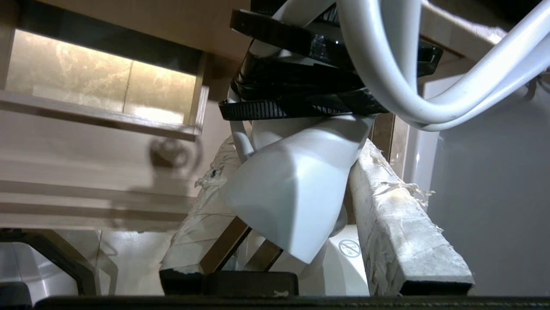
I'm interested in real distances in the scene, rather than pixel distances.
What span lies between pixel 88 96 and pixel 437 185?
39.56 inches

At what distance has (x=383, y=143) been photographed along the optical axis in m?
0.626

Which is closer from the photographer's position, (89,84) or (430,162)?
(430,162)

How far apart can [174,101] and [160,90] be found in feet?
0.187

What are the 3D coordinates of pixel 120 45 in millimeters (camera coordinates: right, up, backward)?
(-392, 276, -690)

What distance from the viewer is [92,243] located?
2.856ft

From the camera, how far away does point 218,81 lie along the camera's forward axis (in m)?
0.751

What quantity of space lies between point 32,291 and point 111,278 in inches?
11.58

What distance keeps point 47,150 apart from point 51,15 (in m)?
0.312

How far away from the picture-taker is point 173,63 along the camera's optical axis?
74.1 centimetres

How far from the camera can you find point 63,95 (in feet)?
2.732

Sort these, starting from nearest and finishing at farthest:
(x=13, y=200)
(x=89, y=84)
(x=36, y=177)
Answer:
(x=13, y=200) < (x=36, y=177) < (x=89, y=84)

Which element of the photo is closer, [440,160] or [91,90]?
[440,160]

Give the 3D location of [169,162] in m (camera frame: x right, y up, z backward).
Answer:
(-0.277, -0.016, -0.720)

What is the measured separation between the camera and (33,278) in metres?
0.619

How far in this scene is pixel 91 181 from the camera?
2.124 ft

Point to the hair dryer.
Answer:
[292, 189]

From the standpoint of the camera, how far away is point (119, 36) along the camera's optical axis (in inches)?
27.13
